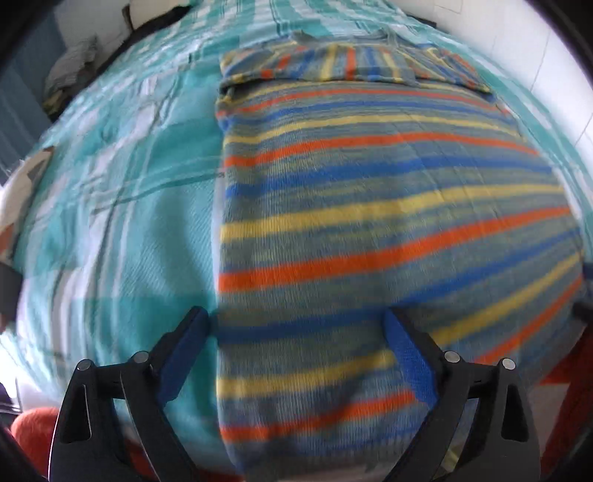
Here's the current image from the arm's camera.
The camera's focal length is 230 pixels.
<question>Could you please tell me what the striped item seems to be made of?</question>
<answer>Soft knitted fabric</answer>
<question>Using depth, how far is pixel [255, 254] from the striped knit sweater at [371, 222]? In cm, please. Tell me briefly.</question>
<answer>Looks like 6.2 cm.</answer>
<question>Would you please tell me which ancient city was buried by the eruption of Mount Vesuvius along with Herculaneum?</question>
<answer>Pompeii</answer>
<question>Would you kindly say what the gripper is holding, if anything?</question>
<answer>It doesn't appear to be holding anything.</answer>
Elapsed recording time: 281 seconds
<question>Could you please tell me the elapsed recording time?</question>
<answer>281 seconds</answer>
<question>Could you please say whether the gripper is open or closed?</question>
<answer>The gripper is open.</answer>
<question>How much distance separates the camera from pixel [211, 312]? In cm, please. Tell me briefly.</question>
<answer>About 10.5 cm from the camera.</answer>
